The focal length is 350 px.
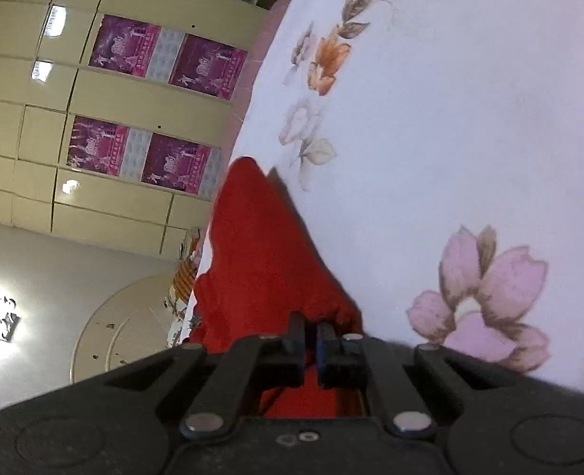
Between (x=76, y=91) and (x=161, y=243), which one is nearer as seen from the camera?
(x=76, y=91)

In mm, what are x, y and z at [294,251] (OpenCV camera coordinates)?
(1, 7, 175)

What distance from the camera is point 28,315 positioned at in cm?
165.5

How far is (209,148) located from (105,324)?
55.90 inches

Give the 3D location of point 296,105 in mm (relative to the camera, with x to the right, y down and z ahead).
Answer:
(3, -103, 262)

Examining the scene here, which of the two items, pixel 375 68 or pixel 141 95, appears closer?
pixel 375 68

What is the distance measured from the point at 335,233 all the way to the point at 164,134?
248.4cm

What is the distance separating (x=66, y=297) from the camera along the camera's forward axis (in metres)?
1.928

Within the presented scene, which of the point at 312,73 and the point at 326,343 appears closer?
the point at 326,343

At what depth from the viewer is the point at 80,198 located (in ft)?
7.691

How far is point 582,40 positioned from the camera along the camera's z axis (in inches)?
2.58

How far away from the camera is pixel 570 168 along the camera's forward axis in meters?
0.073

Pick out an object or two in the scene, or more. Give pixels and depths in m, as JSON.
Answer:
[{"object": "cream wardrobe", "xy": [36, 105], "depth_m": 1.911}]

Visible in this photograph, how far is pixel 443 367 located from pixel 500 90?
0.091 m

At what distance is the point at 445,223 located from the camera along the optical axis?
114 mm

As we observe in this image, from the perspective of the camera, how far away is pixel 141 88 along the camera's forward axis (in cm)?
214.5

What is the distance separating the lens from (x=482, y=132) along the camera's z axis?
10.4cm

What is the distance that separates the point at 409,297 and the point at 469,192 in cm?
4.4
